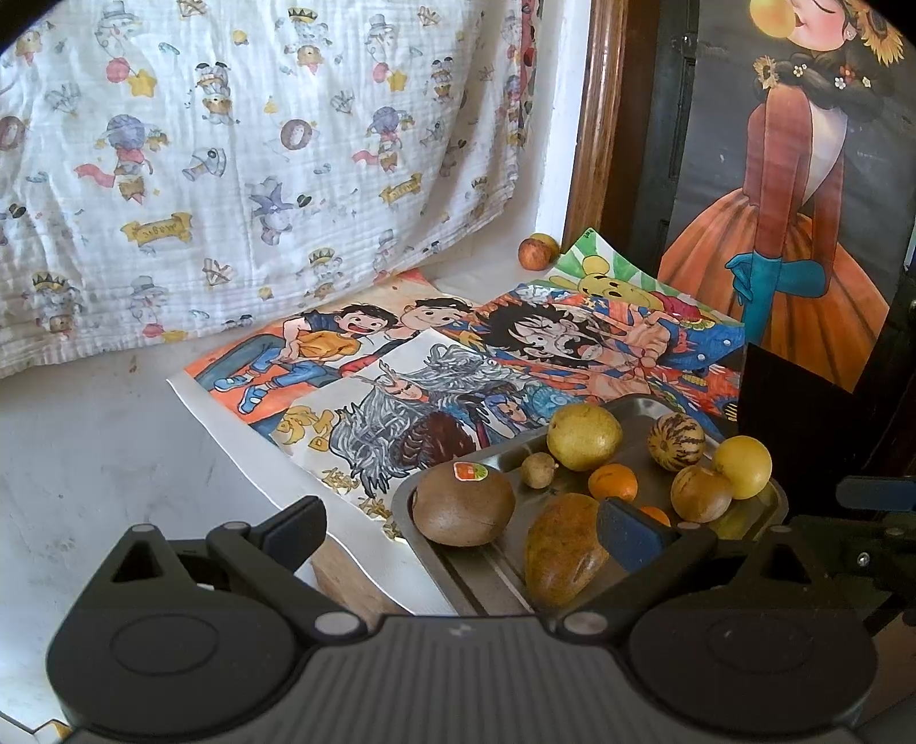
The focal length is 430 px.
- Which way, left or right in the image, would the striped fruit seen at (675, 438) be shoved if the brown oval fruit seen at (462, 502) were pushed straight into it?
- right
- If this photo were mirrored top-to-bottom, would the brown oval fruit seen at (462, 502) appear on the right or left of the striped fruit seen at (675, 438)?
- left
